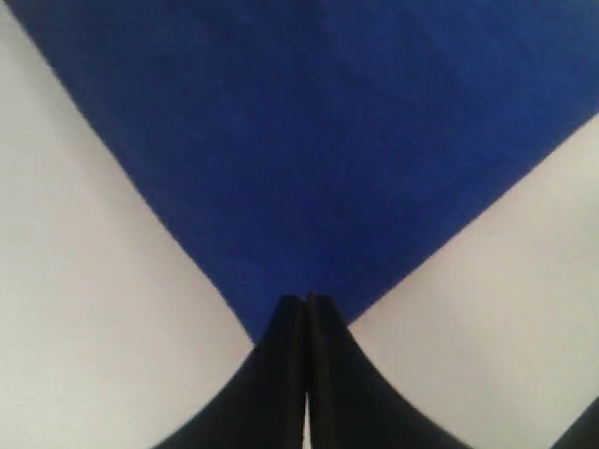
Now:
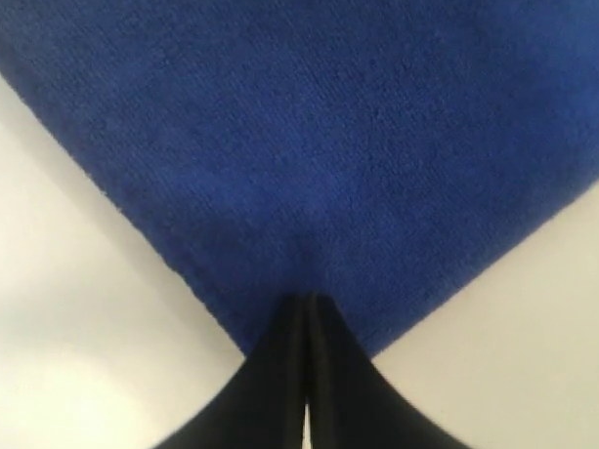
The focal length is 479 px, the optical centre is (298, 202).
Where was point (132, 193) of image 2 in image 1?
[208, 276]
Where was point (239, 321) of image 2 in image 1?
[259, 338]
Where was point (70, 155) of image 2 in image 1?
[178, 257]
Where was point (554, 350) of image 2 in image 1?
[422, 352]
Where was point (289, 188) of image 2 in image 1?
[283, 271]
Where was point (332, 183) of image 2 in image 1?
[304, 268]
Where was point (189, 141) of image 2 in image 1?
[236, 249]
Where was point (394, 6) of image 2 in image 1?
[333, 181]
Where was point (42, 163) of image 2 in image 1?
[160, 260]
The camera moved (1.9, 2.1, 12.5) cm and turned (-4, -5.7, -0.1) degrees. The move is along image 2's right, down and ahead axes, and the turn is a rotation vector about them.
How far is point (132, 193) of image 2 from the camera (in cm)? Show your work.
Match in image 1: (208, 276)
Lens distortion: small
Without the rotation = (208, 276) rotated by (4, 5.7, 0.1) degrees = (257, 241)
Parallax in x = 257 − 132 = 125 px
Pixels from centre = 257 − 298 = -41 px
Depth = (focal length × move right − pixels from centre × move ahead) ÷ parallax = (479 × 1.9 − (-41) × 12.5) ÷ 125 = (910.1 − (-512.5)) ÷ 125 = 1422.6 ÷ 125 = 11.4 cm
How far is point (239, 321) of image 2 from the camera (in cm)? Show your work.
Match in image 1: (259, 338)
Lens distortion: small
Without the rotation = (259, 338) rotated by (4, 5.7, 0.1) degrees = (307, 302)
Parallax in x = 307 − 239 = 68 px
Pixels from centre = 307 − 298 = 9 px
Depth = (focal length × move right − pixels from centre × move ahead) ÷ parallax = (479 × 1.9 − 9 × 12.5) ÷ 68 = (910.1 − 112.5) ÷ 68 = 797.6 ÷ 68 = 11.7 cm
